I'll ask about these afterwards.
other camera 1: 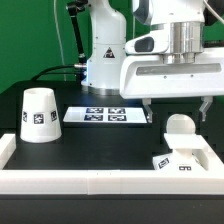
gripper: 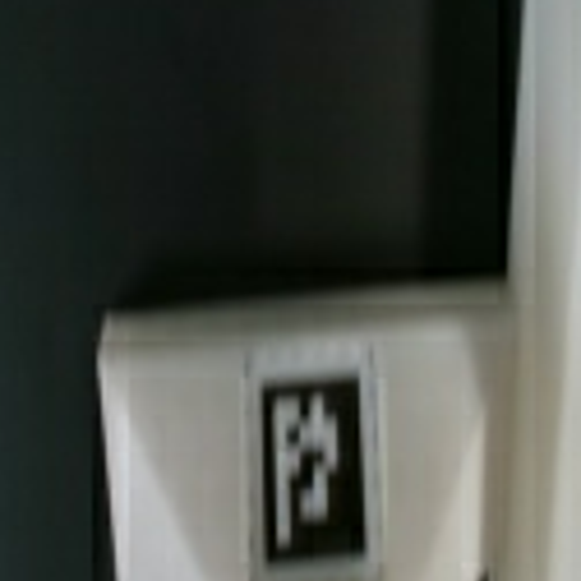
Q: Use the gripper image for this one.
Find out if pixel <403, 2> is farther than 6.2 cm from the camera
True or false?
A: True
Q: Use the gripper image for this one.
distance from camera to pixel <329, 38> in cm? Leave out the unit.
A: 14.0
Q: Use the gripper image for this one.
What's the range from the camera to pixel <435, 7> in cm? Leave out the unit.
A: 14.0
